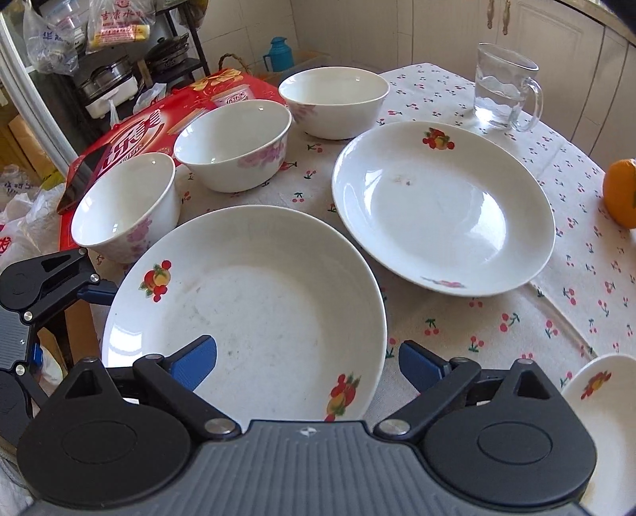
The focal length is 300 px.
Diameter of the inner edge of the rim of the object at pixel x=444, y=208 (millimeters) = 171
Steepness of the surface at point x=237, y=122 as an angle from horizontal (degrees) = 53
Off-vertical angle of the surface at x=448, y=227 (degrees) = 89
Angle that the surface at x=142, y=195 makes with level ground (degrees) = 57
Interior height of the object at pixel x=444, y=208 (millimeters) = 31
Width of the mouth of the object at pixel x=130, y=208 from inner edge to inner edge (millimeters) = 105
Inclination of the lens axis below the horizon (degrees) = 57
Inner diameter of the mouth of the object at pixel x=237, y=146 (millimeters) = 102
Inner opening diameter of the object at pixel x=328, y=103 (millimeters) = 101
